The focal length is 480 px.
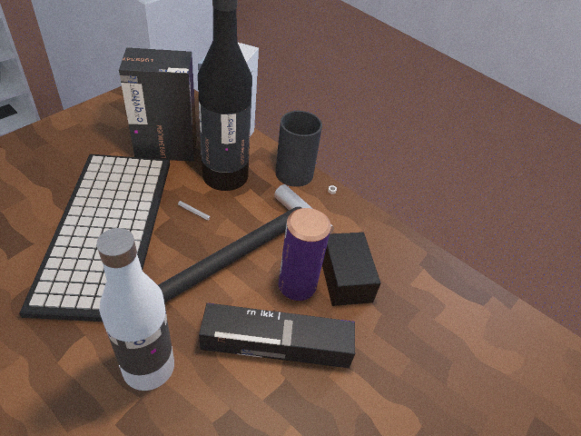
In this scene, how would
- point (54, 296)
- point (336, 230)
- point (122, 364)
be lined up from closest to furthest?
point (122, 364)
point (54, 296)
point (336, 230)

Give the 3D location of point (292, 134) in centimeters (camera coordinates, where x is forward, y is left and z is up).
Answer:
(72.6, -0.3, 12.6)

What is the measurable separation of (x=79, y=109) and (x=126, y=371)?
0.559 m

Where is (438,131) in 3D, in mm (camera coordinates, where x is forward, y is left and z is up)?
(2565, -789, 464)

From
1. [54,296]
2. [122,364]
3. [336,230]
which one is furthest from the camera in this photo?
[336,230]

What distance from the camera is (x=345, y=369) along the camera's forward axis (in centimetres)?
59.1

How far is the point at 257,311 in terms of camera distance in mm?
589

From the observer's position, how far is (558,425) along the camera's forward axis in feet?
1.867

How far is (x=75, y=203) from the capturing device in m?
0.708

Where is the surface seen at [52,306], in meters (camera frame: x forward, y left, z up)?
(0.591, 0.294, -0.109)

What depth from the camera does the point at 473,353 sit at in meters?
0.622

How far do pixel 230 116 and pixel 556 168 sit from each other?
2289 mm

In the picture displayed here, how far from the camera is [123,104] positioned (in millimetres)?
907

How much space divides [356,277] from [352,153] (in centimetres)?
179.5

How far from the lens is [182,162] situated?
815mm

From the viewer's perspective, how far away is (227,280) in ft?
2.173

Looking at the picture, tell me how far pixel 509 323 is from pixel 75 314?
570 mm

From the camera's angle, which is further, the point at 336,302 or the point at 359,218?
the point at 359,218

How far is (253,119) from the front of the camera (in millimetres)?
866

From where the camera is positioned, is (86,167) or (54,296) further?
(86,167)

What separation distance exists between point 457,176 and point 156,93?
1898 mm

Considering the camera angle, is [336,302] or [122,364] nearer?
[122,364]

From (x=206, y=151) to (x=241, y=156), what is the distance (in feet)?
0.174
